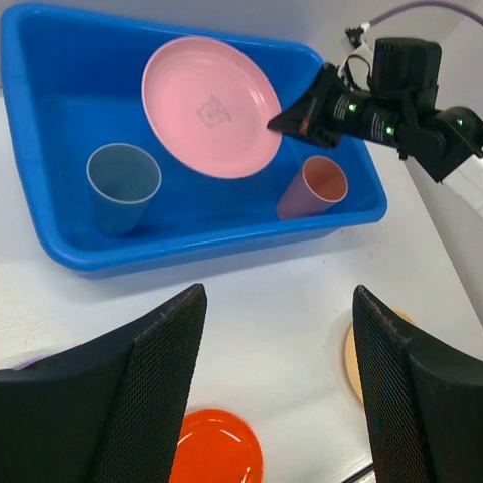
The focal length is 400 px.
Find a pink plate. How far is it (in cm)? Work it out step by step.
Position in the image: (210, 103)
Edges: (156, 52), (267, 163)
Span in pixels = √((267 - 156)² + (163 - 52)²) = 157 px
Actual span ≈ 20.0 cm
Distance from the camera = focal length · actual span / span in pixels = 400 · 20.0 / 157 = 51.0 cm
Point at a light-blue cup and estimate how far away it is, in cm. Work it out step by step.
Position in the image: (124, 175)
Edges: (119, 143), (131, 229)
Span in pixels = √((131 - 119)² + (229 - 143)²) = 87 px
Actual span ≈ 11.9 cm
Distance from the camera = focal length · actual span / span in pixels = 400 · 11.9 / 87 = 54.7 cm
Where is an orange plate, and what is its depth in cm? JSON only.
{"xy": [217, 450], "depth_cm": 52.2}
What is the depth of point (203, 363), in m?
0.567
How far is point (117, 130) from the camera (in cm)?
65.1
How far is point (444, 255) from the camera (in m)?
0.919
